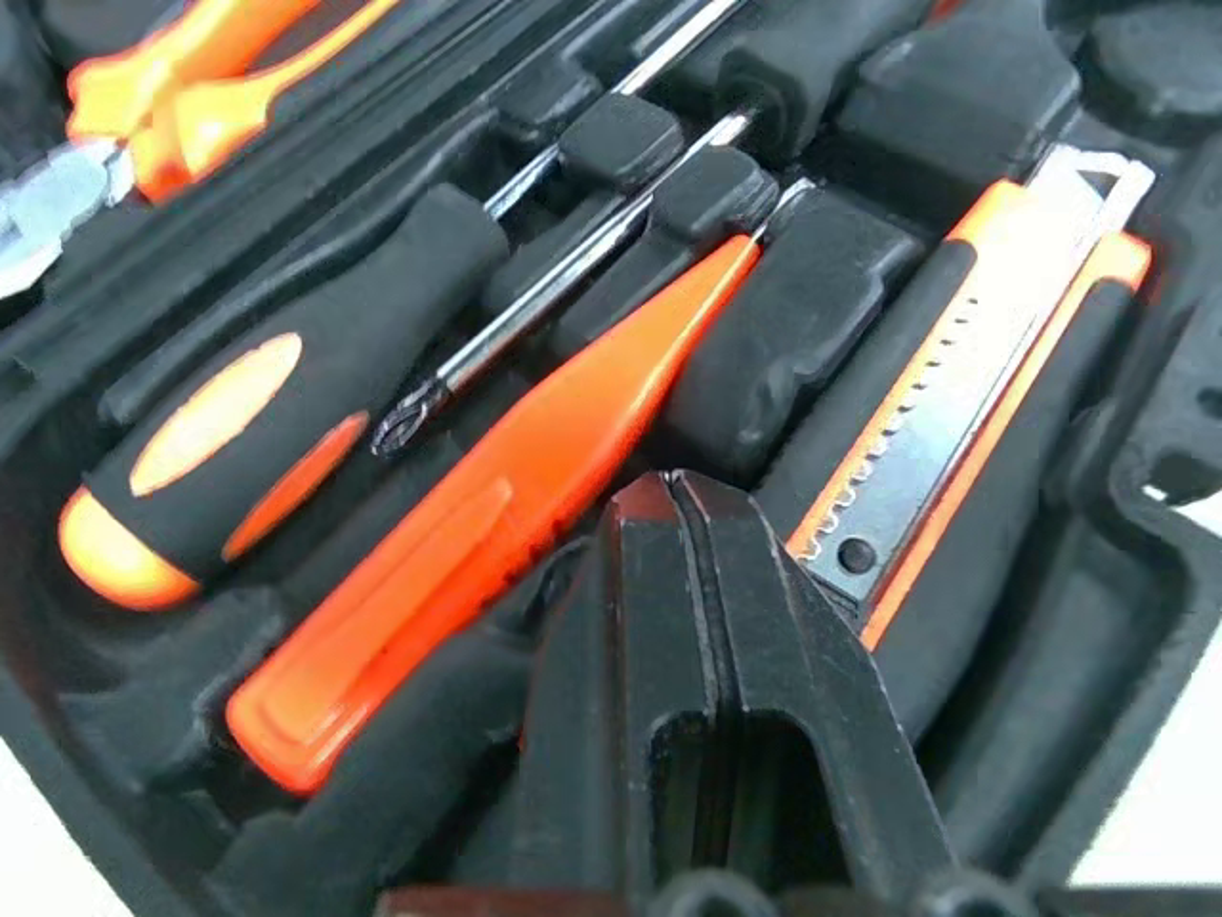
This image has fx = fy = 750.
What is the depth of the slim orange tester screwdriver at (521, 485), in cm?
10.7
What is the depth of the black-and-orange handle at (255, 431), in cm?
10.8
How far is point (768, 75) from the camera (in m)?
0.12
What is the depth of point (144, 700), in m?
0.09
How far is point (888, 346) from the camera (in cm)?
10.4
